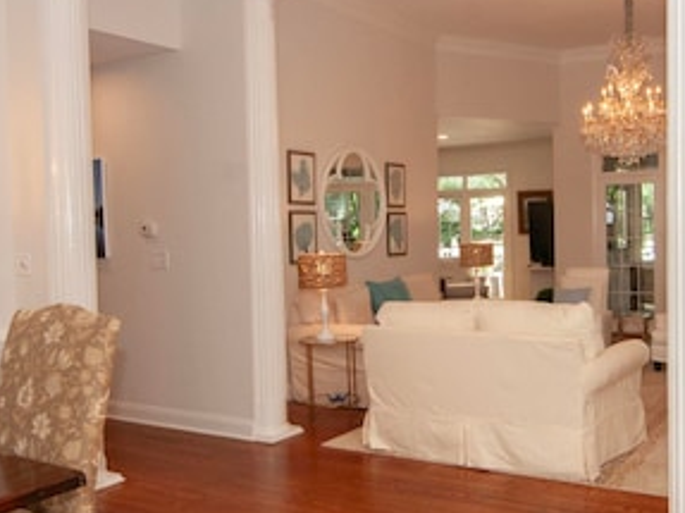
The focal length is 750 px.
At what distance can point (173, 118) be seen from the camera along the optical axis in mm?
5789

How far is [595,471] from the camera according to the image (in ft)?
13.2

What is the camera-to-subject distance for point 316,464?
15.5 ft

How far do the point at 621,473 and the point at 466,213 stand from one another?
30.4 ft

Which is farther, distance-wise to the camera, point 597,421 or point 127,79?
point 127,79

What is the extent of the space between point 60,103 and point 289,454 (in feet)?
8.16

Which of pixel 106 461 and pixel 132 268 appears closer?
pixel 106 461

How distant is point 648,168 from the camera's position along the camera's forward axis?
8.77 m

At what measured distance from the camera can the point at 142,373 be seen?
6.08m

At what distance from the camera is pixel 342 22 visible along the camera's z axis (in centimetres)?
706

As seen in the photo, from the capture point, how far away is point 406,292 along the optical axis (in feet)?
23.6

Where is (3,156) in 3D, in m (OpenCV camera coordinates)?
(-1.89, -0.58, 4.70)

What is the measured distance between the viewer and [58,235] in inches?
177

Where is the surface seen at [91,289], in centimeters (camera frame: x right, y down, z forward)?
(-139, 19, 460)

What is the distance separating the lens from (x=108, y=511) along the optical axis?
4191 millimetres

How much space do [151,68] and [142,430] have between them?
2.68 metres

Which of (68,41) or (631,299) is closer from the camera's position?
(68,41)

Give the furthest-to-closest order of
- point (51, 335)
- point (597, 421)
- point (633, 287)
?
point (633, 287) > point (597, 421) > point (51, 335)

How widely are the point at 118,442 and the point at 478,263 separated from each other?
425 cm

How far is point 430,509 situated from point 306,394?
2.62 metres

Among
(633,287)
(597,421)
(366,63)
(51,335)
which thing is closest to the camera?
(51,335)

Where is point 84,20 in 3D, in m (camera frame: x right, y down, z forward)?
(-1.43, -1.35, 4.58)

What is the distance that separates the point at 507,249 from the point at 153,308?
7.75m
